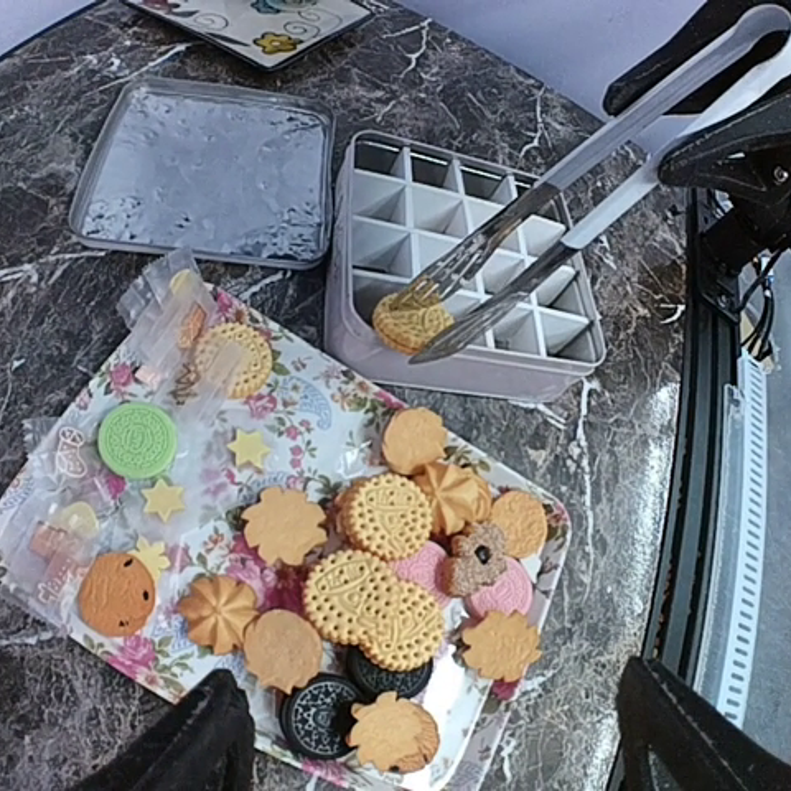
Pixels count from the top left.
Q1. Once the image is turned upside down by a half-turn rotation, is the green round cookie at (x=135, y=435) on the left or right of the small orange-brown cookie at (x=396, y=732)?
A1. Right.

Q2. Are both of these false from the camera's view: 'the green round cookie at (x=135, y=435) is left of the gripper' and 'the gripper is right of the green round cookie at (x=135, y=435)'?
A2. No.

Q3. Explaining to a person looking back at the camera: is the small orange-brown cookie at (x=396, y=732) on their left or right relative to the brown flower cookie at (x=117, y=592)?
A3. Left.

